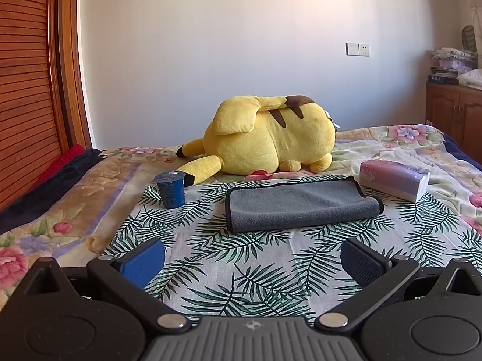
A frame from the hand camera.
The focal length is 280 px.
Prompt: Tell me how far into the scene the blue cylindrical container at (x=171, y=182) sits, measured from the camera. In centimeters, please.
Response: 54.4 cm

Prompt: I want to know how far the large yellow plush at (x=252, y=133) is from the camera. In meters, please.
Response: 0.739 m

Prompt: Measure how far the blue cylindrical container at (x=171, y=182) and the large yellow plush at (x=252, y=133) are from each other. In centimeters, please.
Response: 28.5 cm

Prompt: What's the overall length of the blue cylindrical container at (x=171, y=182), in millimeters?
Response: 80 mm

